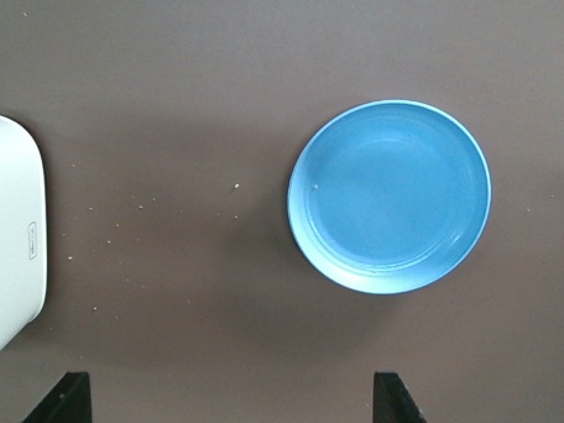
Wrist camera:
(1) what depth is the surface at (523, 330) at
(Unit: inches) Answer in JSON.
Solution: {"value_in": 21.7}
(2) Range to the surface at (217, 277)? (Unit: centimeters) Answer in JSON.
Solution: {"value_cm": 52.2}
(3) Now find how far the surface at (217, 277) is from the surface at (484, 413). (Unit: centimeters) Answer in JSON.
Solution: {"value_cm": 36.0}
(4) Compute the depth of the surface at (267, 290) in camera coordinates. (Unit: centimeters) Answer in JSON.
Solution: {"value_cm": 52.8}
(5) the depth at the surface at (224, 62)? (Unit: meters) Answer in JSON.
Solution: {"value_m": 0.455}
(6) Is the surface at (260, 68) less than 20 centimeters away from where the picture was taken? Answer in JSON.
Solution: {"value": false}
